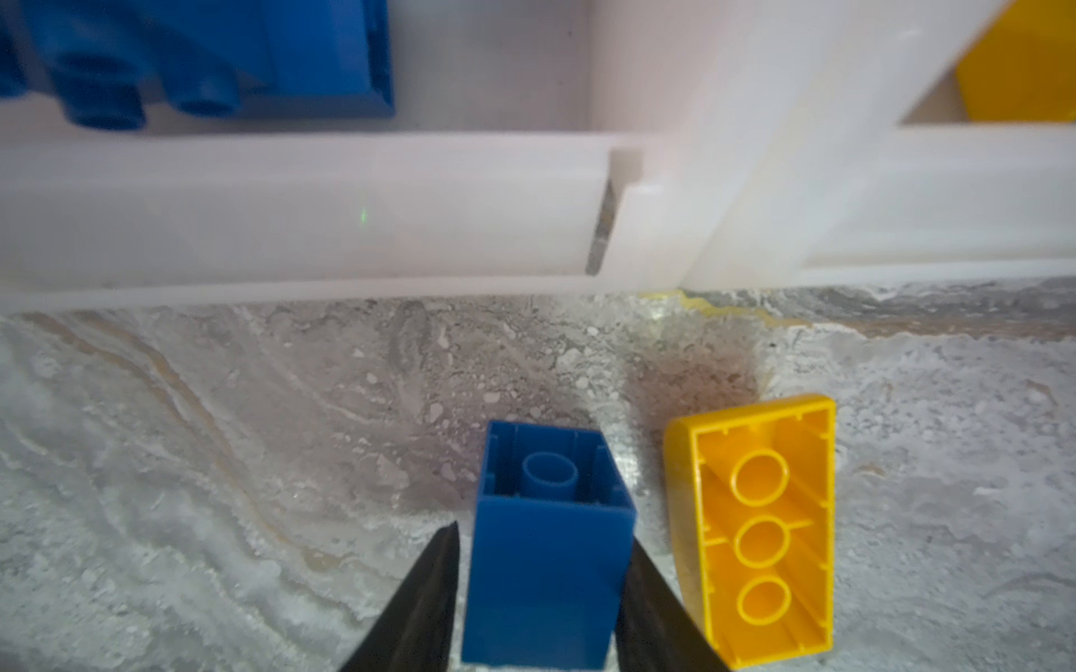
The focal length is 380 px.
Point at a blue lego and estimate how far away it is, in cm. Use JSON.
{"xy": [555, 516], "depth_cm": 7.3}
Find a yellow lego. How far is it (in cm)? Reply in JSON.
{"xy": [748, 460], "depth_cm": 8.6}
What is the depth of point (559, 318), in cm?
9.7
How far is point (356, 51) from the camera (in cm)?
6.7
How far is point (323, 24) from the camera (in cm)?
6.5
